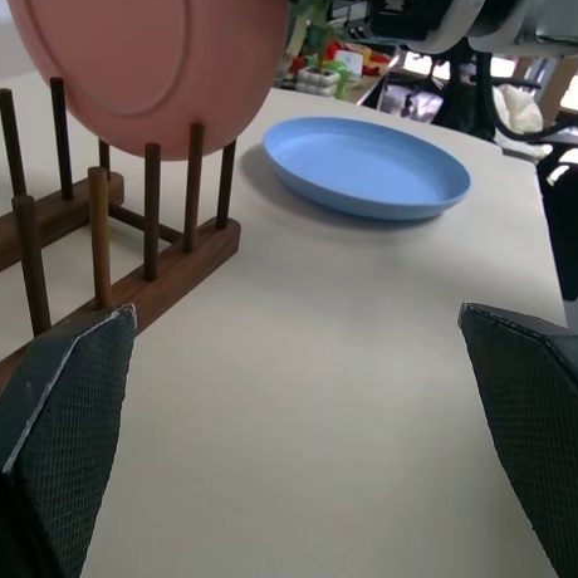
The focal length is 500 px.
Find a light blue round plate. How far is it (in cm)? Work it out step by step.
Position in the image: (368, 165)
Edges: (263, 146), (465, 193)
Span in pixels = sqrt((465 - 263)^2 + (193 - 146)^2) = 207 px
Actual span ≈ 19.2 cm
Depth = focal length * actual span / span in pixels = 500 * 19.2 / 207 = 46.4 cm
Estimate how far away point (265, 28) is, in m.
0.233
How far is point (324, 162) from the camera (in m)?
0.487
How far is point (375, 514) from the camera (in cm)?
19.9
